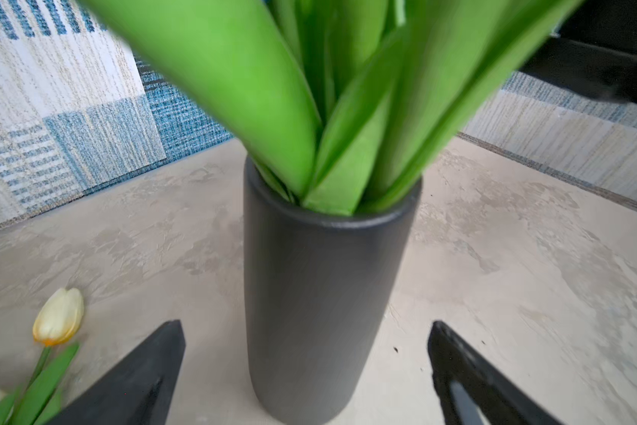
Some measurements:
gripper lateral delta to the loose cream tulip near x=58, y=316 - 218 millimeters to the left.
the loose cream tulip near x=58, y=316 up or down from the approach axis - Down.
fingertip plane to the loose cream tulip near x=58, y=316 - 99 millimeters.
